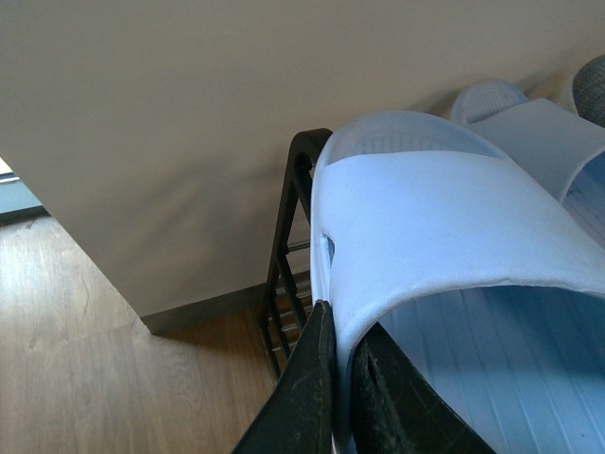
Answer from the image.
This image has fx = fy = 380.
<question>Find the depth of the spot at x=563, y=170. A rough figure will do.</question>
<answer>About 25 cm.</answer>
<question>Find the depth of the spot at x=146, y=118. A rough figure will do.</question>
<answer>About 27 cm.</answer>
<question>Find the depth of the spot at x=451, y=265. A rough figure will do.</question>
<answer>About 7 cm.</answer>
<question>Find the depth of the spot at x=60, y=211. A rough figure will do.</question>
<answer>About 32 cm.</answer>
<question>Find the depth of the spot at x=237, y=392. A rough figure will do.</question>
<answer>About 65 cm.</answer>
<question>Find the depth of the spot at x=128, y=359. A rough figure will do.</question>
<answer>About 66 cm.</answer>
